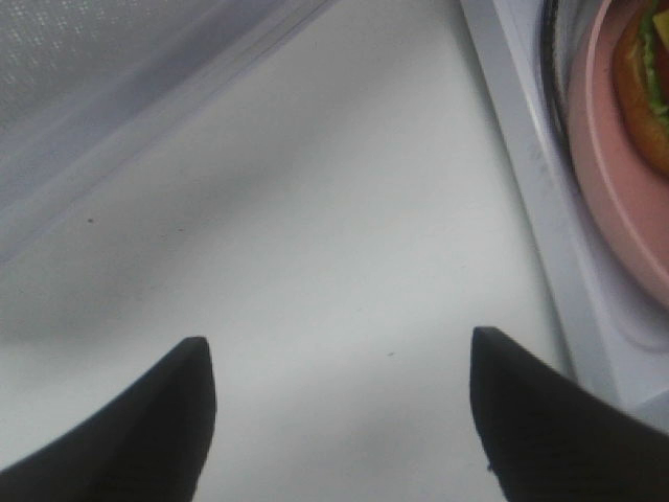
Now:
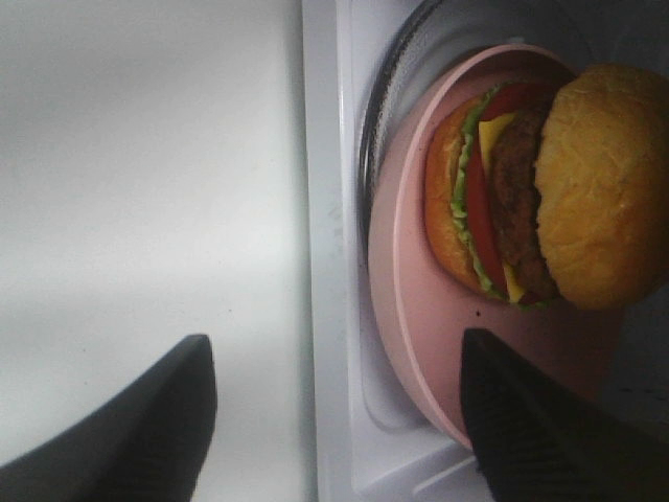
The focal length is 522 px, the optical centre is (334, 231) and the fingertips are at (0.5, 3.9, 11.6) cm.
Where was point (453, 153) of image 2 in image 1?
[637, 57]
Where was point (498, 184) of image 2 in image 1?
out of view
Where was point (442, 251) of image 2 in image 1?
[657, 154]
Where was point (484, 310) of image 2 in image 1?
out of view
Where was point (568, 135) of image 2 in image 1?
out of view
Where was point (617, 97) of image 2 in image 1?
out of view
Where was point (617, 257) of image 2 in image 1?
out of view
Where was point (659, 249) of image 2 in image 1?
out of view
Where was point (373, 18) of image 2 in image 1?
out of view
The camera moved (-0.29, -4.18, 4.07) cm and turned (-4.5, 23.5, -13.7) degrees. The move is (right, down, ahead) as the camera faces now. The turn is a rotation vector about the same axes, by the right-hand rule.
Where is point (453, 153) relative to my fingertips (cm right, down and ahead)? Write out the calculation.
In image 1: (637, 57)
Lens distortion: small
With the camera's turn undone = (637, 57) rotated by (4.5, -23.5, 13.7) degrees = (432, 83)
Disparity in y = 83 - 153 = -70 px
Pixels from centre = 83 - 231 = -148 px
Depth = (focal length * move down - pixels from centre * move ahead) / disparity = (522 * (-4.18) - (-148) * 4.07) / (-70) = (-2181.96 - (-602.36)) / (-70) = -1579.6 / (-70) = 22.6 cm
Right of the camera = (x - centre x) * depth / focal length = (453 - 334) * 22.6 / 522 = 5.2 cm
Down from the camera = (y - centre y) * depth / focal length = (153 - 231) * 22.6 / 522 = -3.4 cm
From the fingertips = (right, down, depth) - fingertips = (5.2, -3.4, 22.6) - (0.5, 3.9, 11.6) = (4.7, -7.3, 11.0) cm
Between the fingers? no
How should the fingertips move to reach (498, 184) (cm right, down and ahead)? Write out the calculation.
In image 1: out of view, so can't triangulate
Estimated depth: about 21.0 cm
Right of the camera = (x - centre x) * depth / focal length = (498 - 334) * 21.0 / 522 = 6.6 cm
Down from the camera = (y - centre y) * depth / focal length = (184 - 231) * 21.0 / 522 = -1.9 cm
From the fingertips = (right, down, depth) - fingertips = (6.6, -1.9, 21.0) - (0.5, 3.9, 11.6) = (6.1, -5.8, 9.4) cm
Between the fingers? no
